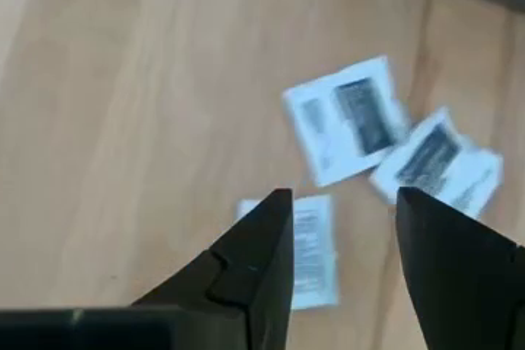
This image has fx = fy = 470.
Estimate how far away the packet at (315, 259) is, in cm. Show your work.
Real span ≈ 4.9 cm
Opposite edges: (315, 196), (315, 306)
Apparent span = 306 - 196 = 110 px
Depth = focal length × real span / apparent span = 470 × 4.9 / 110 = 20.9 cm
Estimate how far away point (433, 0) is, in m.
0.253
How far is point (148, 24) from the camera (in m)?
0.221
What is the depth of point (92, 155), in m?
0.205
